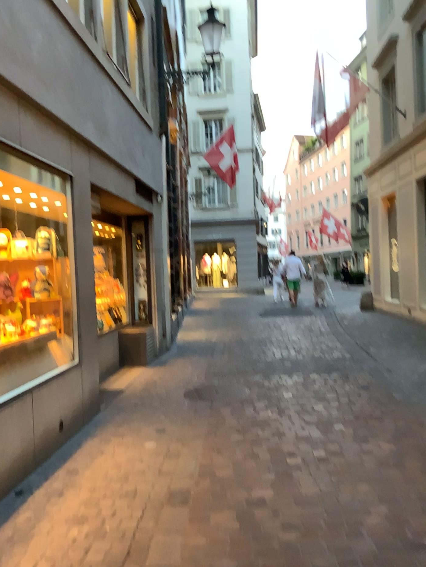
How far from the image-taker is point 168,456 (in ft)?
11.5

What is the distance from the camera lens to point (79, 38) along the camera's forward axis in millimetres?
4286

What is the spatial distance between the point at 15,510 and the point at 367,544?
1.87m

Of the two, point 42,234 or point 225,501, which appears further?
point 42,234

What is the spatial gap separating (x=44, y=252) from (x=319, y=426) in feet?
8.87

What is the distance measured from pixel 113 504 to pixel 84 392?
5.41ft

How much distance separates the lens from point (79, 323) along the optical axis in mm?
4325

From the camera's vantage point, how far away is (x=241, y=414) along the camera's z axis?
4407mm

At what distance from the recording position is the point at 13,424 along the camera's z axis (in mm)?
3040

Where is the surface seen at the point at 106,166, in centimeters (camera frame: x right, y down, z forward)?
(-107, -119, 488)

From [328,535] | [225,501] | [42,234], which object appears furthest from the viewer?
[42,234]

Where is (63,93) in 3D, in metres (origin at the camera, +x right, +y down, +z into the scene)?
(-1.19, -1.52, 3.86)

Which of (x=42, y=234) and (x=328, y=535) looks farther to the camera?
(x=42, y=234)

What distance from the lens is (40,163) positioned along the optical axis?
3784 mm

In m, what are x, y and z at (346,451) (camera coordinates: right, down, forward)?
(0.94, 1.18, 3.45)

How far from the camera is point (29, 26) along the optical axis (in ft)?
11.2

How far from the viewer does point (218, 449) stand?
358 cm

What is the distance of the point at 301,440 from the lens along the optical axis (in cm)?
368

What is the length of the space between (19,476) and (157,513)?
1.01m

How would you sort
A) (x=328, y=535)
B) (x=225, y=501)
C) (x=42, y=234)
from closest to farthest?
(x=328, y=535), (x=225, y=501), (x=42, y=234)

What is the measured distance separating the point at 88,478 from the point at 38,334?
1.20m

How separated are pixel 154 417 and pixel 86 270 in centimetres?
147
